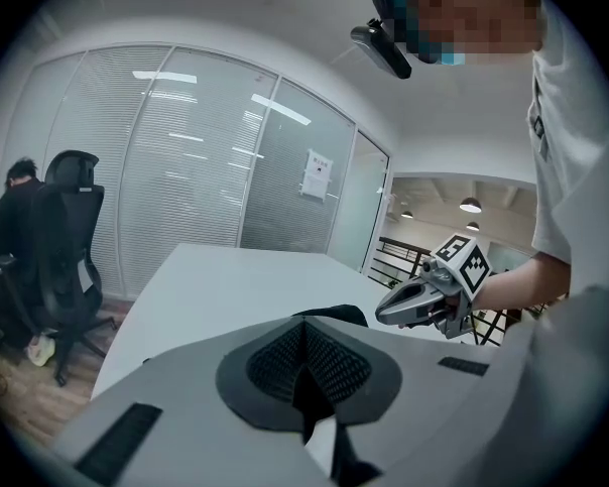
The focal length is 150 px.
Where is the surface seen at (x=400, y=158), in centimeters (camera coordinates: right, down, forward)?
(165.1, -144.8, 213.8)

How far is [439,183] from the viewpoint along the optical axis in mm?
2526

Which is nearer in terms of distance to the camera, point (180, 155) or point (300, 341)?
point (300, 341)

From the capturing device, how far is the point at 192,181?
38.52 inches

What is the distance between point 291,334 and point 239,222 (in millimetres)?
1317

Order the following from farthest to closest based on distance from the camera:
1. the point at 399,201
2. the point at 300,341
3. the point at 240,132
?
the point at 399,201
the point at 240,132
the point at 300,341

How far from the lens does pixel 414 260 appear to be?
2.173 metres

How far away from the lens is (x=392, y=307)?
0.687ft

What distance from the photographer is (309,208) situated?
1.585m

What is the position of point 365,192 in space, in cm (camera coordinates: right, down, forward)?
(88.5, -74.6, 204.9)

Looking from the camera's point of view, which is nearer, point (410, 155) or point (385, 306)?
point (385, 306)

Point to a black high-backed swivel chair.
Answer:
(71, 226)

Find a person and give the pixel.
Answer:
(17, 185)

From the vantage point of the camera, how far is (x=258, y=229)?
136.6 centimetres

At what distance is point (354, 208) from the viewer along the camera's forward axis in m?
2.005

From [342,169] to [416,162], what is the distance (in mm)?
1413

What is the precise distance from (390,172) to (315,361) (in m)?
2.853

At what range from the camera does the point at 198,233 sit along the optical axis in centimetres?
110.1

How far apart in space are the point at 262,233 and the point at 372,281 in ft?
3.377
